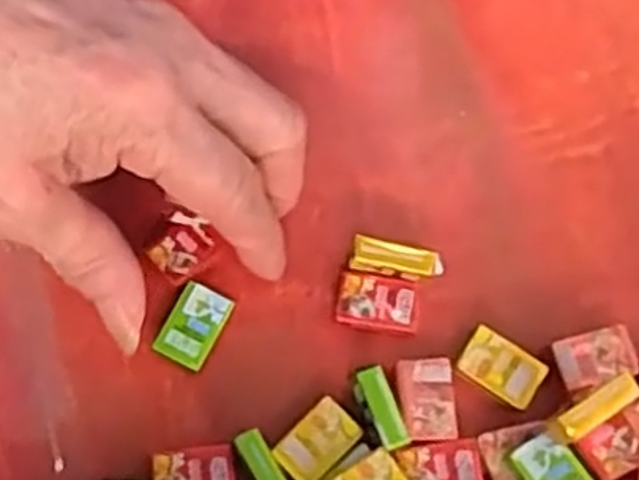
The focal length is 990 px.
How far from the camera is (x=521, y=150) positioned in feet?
1.14

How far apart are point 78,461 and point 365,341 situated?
97 mm

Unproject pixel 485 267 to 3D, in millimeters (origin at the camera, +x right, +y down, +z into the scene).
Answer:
(53, 9, 332)

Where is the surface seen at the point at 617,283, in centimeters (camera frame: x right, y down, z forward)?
(9.6, 1.5, 33.8)

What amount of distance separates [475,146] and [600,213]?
0.153ft

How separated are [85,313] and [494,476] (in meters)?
0.14

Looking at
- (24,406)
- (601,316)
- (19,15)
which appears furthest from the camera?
(601,316)

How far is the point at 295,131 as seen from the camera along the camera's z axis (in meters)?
0.29

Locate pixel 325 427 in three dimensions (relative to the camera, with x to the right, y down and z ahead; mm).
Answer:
(2, 57, 304)

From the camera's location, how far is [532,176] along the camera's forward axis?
344 mm

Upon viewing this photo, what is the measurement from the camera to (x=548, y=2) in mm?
365

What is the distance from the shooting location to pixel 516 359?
1.039ft

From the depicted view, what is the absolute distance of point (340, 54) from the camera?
0.35 m

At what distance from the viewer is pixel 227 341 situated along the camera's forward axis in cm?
31.5

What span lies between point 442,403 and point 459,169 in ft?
0.26

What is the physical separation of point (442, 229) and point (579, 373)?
62 mm

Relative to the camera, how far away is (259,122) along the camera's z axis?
28.4 cm

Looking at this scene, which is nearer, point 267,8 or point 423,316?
point 423,316

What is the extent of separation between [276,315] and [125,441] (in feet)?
0.21

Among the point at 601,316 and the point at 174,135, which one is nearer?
the point at 174,135

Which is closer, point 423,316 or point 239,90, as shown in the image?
point 239,90

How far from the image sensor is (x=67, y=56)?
0.826ft

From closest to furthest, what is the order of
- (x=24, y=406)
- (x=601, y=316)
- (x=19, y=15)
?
(x=19, y=15) → (x=24, y=406) → (x=601, y=316)
